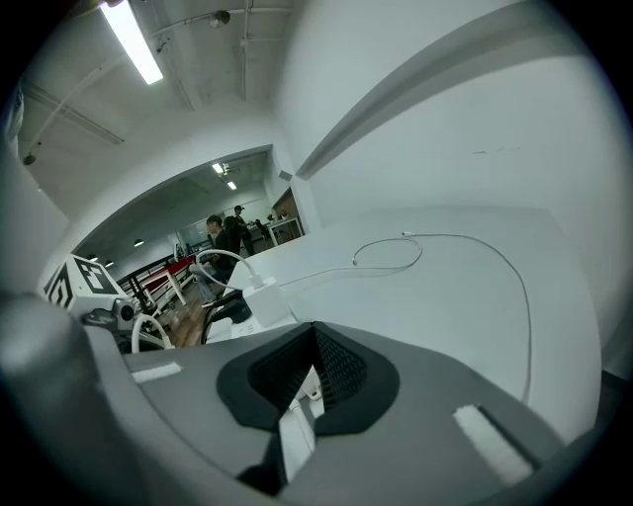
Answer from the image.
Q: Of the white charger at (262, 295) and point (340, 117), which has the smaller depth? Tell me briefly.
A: Looks like the white charger at (262, 295).
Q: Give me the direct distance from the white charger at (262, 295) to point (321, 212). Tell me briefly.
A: Just about 2.29 m.
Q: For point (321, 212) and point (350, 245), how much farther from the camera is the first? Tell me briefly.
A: 1.88 m behind.
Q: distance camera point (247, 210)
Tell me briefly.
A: Roughly 4.87 m.
